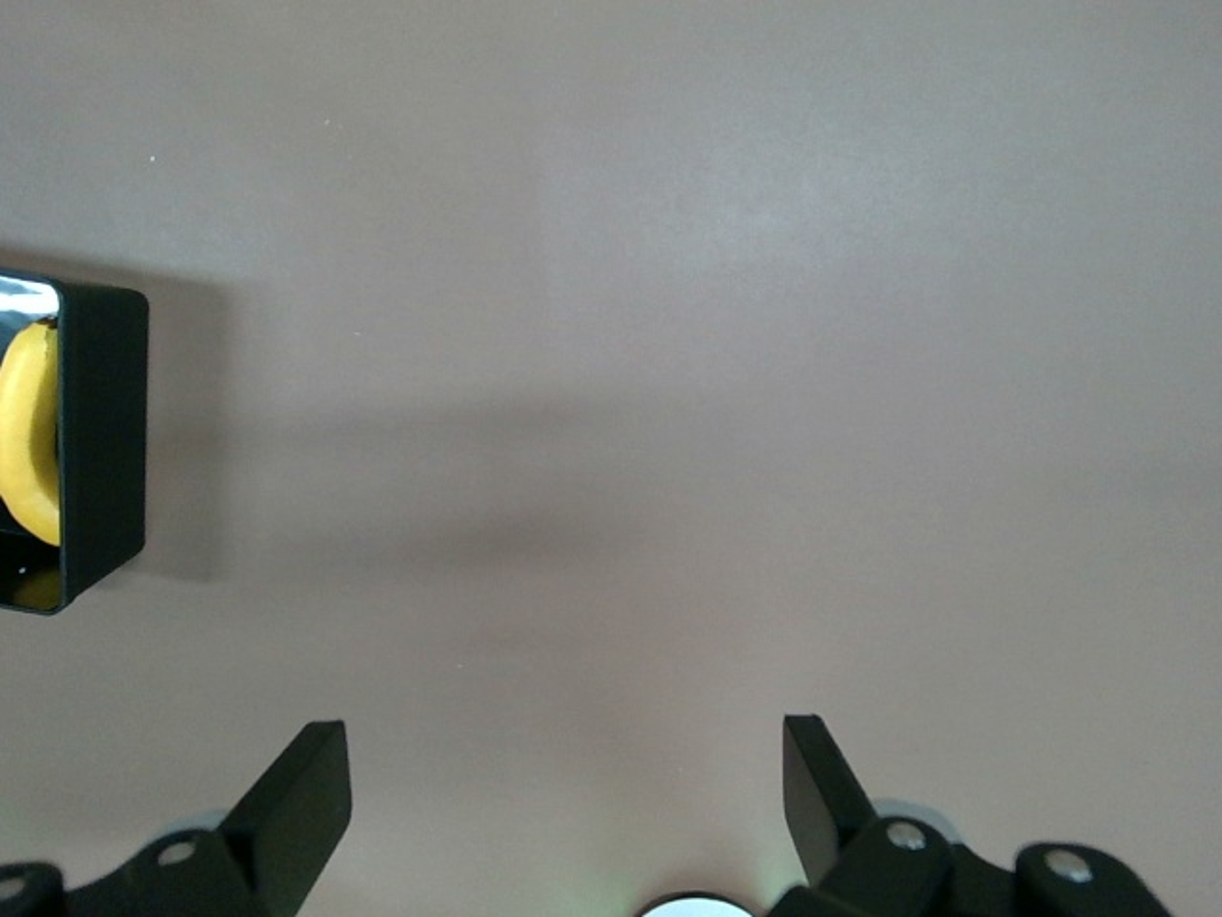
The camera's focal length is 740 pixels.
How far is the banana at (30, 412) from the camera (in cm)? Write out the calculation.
Actual span: about 15.1 cm
Edge pixels: (30, 323), (30, 532)
Apparent span = 532 - 323 = 209 px
Distance from the camera = focal length * actual span / apparent span = 740 * 15.1 / 209 = 53.5 cm
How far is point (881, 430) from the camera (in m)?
0.577
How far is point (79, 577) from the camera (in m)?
0.540
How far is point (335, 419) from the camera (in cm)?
59.8
